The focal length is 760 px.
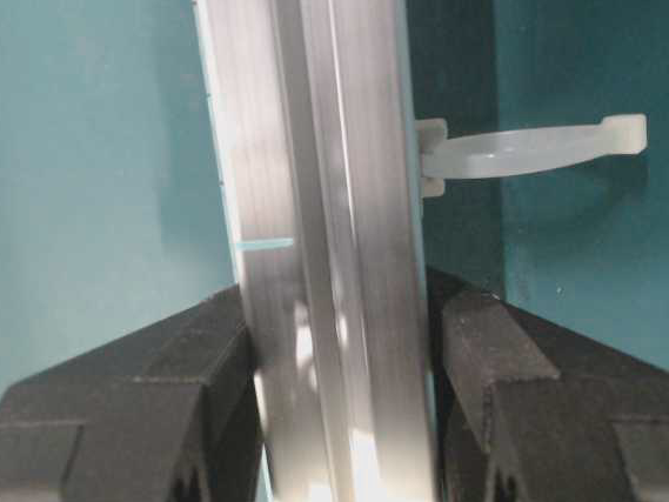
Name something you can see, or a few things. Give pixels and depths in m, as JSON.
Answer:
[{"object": "rail", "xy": [320, 221], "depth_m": 0.119}]

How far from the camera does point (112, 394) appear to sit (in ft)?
0.288

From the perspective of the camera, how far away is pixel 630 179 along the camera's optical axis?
16.4 centimetres

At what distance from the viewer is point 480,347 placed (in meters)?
0.104

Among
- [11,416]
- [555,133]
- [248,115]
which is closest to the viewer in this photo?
[11,416]

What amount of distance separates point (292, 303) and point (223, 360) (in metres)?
0.021

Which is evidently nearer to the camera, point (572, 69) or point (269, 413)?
point (269, 413)

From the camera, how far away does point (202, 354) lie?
0.102 metres

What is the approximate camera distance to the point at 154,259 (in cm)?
17.3

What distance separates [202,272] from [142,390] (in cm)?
8.6

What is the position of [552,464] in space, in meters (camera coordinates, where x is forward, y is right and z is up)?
(0.077, 0.022, -0.022)

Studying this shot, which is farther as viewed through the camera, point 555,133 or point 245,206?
point 555,133

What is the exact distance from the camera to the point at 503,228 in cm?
16.8

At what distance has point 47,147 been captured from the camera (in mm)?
165

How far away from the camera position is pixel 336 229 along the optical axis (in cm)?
11.9

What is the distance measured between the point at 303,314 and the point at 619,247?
0.084 metres

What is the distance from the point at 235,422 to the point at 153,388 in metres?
0.037

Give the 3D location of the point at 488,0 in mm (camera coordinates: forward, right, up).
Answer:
(152, 31, 50)
